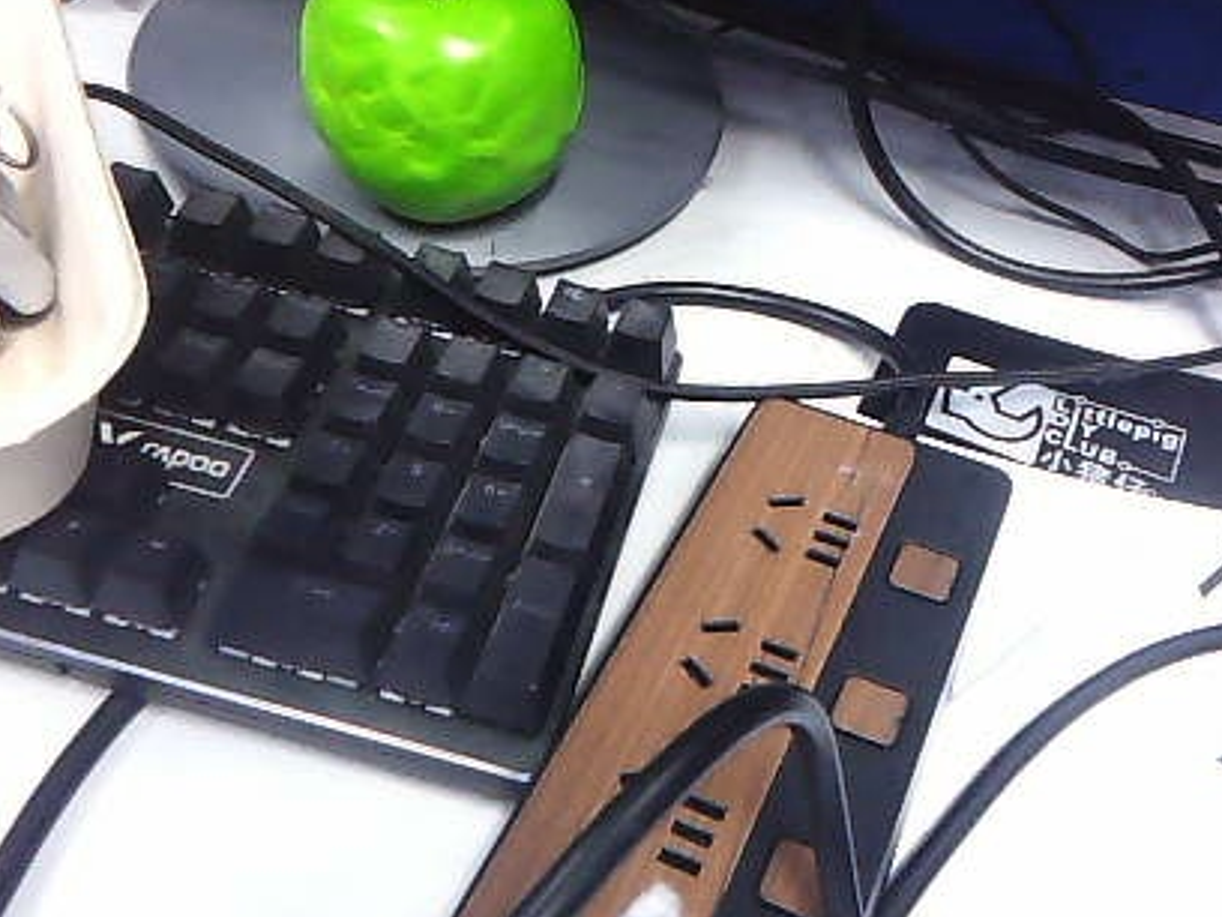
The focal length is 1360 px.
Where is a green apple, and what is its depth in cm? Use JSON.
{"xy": [441, 70], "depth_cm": 36.3}
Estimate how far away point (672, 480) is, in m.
0.365
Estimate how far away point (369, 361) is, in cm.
33.5
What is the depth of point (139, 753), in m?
0.297
